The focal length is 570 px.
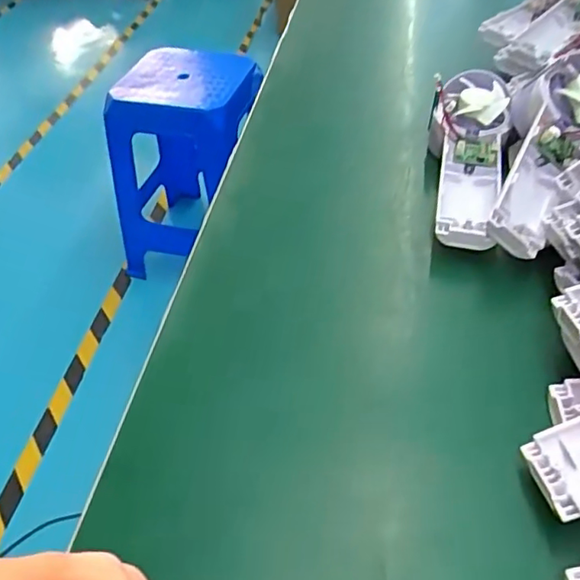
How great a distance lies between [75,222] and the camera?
1.550m

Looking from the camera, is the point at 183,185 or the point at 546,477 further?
the point at 183,185

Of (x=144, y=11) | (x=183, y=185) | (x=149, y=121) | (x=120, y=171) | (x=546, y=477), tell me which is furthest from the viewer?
(x=144, y=11)

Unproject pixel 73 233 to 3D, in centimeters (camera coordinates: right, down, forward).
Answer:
(-59.1, -15.3, 155.6)

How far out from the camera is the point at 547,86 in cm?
41.9

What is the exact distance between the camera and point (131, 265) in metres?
1.443

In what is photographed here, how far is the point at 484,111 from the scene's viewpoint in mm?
445

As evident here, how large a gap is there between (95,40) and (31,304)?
4.677 ft

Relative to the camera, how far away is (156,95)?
1.130 m

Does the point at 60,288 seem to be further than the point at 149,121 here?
Yes

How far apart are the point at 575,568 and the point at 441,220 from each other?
0.717 feet

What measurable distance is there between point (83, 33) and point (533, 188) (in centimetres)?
268.1

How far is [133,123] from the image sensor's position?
1155mm

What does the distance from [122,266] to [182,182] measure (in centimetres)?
30.1

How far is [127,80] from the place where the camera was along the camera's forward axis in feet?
4.022

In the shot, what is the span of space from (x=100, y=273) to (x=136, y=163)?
1.257 ft

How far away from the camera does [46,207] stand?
5.284 feet

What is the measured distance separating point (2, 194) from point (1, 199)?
0.034 metres

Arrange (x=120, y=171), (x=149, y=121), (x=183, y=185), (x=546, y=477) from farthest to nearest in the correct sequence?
1. (x=183, y=185)
2. (x=120, y=171)
3. (x=149, y=121)
4. (x=546, y=477)

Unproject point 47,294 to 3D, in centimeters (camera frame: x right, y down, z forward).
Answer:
(-68.6, 1.4, 161.2)

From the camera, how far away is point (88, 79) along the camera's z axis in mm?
2104

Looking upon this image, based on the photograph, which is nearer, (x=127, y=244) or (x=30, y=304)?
(x=127, y=244)

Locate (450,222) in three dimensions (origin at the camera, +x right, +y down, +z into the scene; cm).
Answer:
(10.7, -4.5, 37.9)
